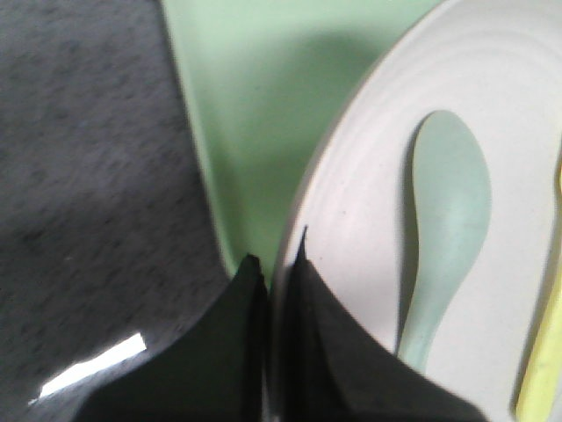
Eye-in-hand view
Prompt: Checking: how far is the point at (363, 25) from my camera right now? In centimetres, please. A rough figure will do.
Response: 28 centimetres

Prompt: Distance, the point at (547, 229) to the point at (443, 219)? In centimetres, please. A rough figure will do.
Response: 8 centimetres

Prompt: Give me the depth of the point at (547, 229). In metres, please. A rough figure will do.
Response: 0.22 metres

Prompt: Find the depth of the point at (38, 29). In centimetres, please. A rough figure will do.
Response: 19 centimetres

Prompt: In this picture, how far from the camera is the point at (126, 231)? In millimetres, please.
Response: 197 millimetres

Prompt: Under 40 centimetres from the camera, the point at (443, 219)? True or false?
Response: True

